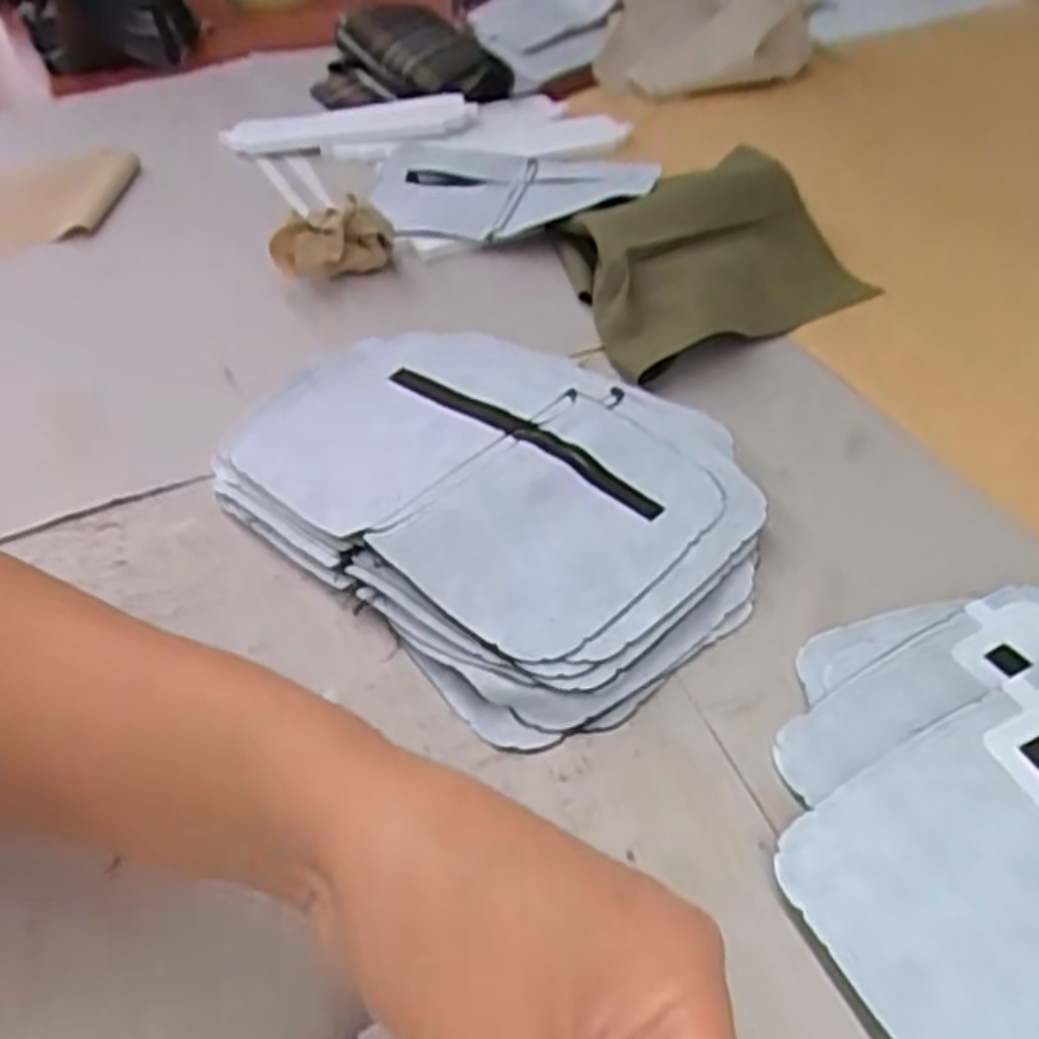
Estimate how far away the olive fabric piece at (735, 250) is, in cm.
55.1
